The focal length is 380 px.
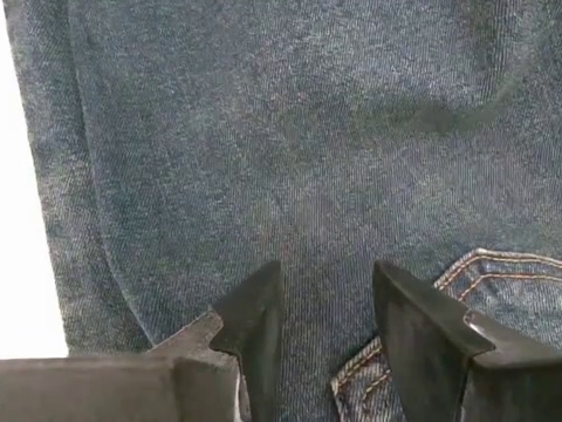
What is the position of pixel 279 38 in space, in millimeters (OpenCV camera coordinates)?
(-1, -65, 144)

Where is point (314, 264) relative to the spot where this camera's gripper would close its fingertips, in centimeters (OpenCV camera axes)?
(-0.2, -0.2, 2.2)

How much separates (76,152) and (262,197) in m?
0.075

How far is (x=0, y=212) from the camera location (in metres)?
0.146

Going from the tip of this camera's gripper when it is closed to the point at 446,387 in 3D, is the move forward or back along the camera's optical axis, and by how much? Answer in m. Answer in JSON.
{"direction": "back", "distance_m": 0.044}

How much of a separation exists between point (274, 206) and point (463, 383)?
88 millimetres

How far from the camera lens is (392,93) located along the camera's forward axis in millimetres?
136

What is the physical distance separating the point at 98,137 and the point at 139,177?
2.4 centimetres

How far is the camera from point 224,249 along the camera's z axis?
0.136 metres

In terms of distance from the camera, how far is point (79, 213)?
14.3 centimetres

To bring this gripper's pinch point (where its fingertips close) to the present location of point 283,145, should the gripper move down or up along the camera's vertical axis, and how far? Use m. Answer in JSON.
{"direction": "up", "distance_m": 0.044}

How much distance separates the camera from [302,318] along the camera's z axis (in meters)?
0.127

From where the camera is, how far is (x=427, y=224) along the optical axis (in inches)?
5.11

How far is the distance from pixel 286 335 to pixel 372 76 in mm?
96

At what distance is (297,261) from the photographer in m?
0.132

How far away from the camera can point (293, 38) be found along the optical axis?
0.143 m

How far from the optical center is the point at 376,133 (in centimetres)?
13.7

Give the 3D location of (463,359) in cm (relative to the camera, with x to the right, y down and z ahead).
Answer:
(2.9, 2.4, 5.9)

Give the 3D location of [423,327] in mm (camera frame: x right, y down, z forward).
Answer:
(28, 23, 73)

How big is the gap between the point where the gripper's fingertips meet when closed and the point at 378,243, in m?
0.031

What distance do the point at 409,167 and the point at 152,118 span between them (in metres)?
0.098
